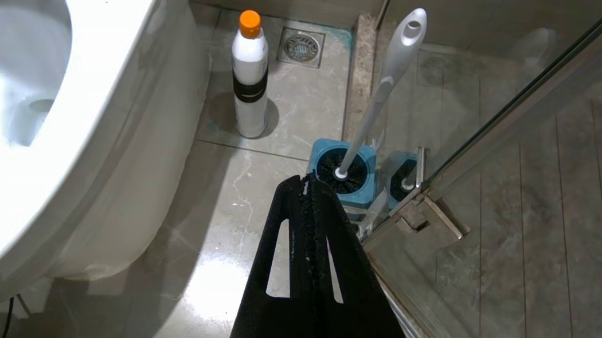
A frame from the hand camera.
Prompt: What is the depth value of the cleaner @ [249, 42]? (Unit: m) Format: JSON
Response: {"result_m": 0.560}

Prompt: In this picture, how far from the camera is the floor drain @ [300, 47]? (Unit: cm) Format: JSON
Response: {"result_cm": 85.7}

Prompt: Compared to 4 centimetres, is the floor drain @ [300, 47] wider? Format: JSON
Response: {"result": true}

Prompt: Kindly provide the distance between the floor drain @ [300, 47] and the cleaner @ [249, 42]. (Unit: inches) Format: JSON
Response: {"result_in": 13.3}

